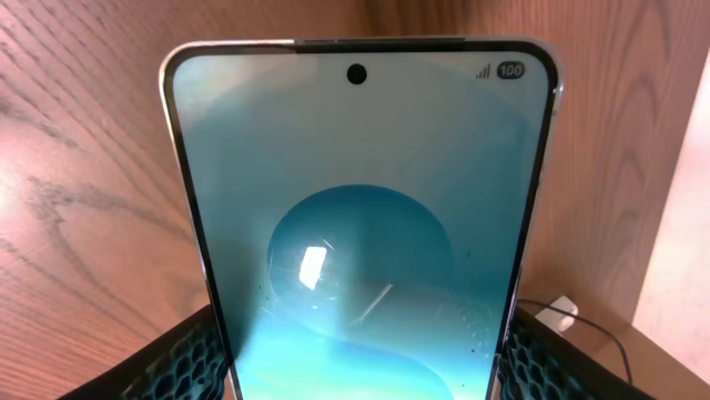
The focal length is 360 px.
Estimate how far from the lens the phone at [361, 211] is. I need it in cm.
7.5 cm

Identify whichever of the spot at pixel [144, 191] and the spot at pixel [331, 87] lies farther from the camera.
The spot at pixel [144, 191]

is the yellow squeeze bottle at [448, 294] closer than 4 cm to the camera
I don't see any yellow squeeze bottle in this image.

